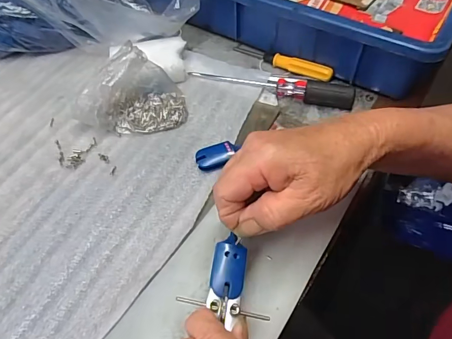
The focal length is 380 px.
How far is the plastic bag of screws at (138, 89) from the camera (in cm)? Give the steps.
Edge pixels: (108, 59), (183, 124)
Actual size ~ 9.6 cm
Size in pixels = sqrt((183 - 108)**2 + (124 - 59)**2) = 99 px
Distance = focal length * actual size / size in pixels = 380 * 9.6 / 99 = 36.8 cm
